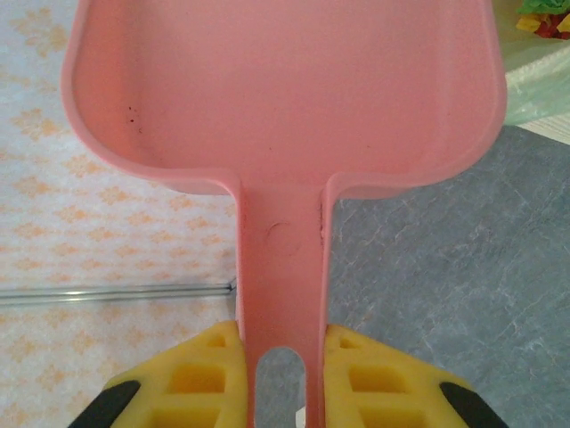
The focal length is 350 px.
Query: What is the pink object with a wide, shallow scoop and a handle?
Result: It is a dustpan.
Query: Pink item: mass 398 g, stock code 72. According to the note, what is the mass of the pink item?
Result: 398 g
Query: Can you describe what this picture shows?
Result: A gripper with yellow fingers is at the handle of a pink dustpan, above a grey marbled surface and a white surface with an orange floral pattern.
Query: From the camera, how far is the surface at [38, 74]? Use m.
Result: Approx. 0.410 m
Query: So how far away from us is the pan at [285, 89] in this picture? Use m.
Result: Approx. 0.132 m
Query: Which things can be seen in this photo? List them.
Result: Pink dustpan, yellow gripper fingers, grey marbled surface, floral-patterned surface, metallic strip, plastic bag
